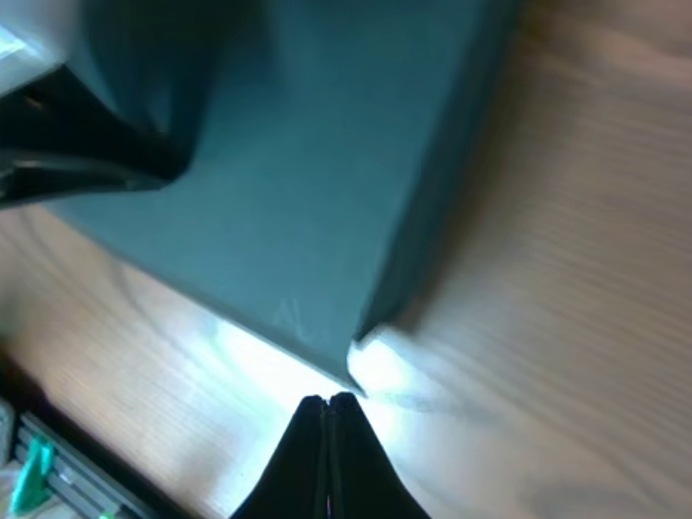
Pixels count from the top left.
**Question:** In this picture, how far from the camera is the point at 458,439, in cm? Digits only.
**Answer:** 28.5

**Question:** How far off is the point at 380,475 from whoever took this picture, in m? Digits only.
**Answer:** 0.063

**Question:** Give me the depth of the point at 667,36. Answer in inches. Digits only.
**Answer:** 8.5

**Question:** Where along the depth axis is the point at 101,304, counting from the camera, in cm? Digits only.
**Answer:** 37.5

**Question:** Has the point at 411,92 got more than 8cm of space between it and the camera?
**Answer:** Yes.

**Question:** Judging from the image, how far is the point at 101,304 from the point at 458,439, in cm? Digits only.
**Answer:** 28.5

